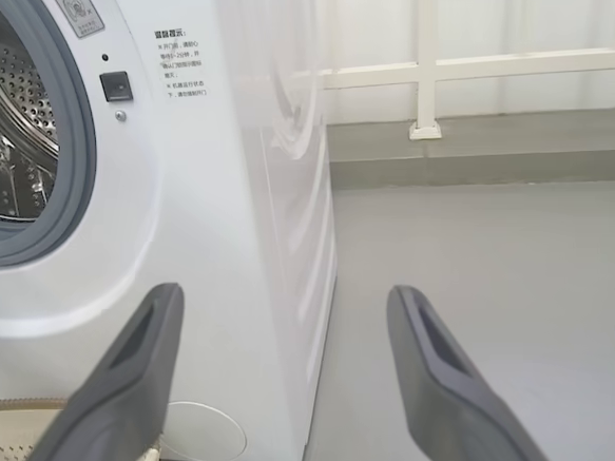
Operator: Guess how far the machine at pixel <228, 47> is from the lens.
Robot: Estimated at 334 millimeters.
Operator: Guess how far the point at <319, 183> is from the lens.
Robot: Estimated at 696 millimeters.
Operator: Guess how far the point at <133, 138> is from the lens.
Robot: Estimated at 392 millimeters.
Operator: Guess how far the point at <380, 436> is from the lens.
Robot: Estimated at 618 millimeters.
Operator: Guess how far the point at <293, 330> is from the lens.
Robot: Estimated at 521 millimeters.
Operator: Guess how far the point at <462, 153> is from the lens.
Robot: Estimated at 1106 millimeters.
